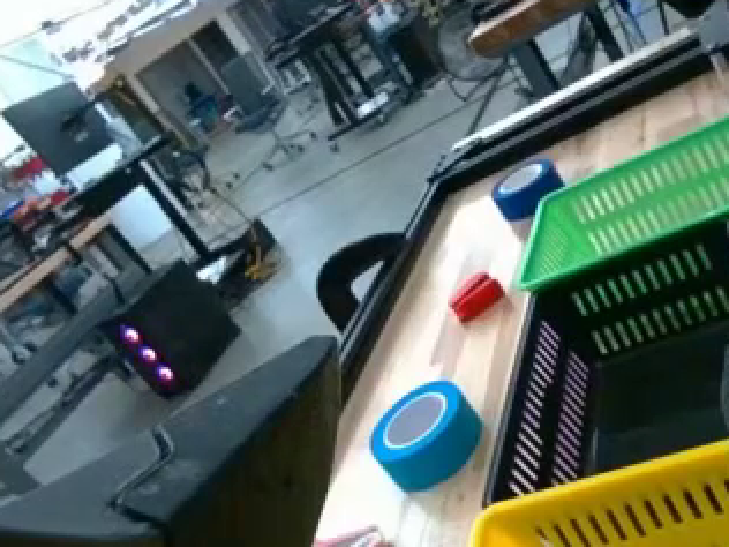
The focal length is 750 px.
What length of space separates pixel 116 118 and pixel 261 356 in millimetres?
2106

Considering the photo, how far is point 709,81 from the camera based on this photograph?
25.30 inches

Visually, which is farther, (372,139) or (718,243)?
(372,139)

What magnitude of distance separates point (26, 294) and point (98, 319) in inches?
12.28

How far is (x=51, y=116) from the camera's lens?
3728 millimetres

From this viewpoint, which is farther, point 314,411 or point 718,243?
point 718,243

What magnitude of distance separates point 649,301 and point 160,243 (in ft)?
13.050

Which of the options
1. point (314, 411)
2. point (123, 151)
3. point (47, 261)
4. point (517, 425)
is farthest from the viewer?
point (123, 151)

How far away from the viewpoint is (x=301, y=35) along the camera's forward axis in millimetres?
4473

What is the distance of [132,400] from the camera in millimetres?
3682

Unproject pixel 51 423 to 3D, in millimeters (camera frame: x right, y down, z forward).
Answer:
(-1409, 684, 3656)

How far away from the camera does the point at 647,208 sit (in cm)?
46.1

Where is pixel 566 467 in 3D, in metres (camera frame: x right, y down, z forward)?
(0.092, 0.088, 0.330)

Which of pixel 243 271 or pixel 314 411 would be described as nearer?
pixel 314 411

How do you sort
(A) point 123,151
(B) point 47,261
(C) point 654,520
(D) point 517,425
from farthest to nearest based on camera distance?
(A) point 123,151, (B) point 47,261, (D) point 517,425, (C) point 654,520

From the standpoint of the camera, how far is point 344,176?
454.0 cm

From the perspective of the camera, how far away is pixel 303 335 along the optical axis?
10.126 feet

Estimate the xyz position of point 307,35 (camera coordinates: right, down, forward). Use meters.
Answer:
(-0.320, -1.405, 4.474)

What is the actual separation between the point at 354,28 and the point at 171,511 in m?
4.632

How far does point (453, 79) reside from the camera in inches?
177.81

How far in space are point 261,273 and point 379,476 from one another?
3685 mm

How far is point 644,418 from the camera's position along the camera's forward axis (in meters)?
0.343

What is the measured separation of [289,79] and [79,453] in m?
2.543
